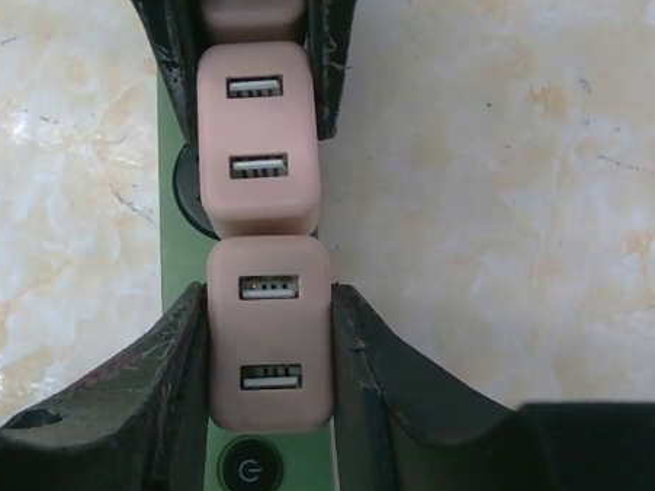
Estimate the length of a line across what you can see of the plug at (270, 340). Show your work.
Physical span: about 3.9 cm
Edges: (269, 235), (272, 432)
Apparent span = sqrt((272 - 269)^2 + (432 - 235)^2) = 197 px
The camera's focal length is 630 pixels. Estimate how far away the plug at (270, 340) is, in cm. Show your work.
Distance from the camera = focal length * physical span / apparent span = 630 * 3.9 / 197 = 12.5 cm
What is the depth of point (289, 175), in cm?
13.3
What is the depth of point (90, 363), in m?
0.218
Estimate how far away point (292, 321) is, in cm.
12.6
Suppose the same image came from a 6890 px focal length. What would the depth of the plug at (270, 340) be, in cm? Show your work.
Distance from the camera = focal length * physical span / apparent span = 6890 * 3.9 / 197 = 136.4 cm
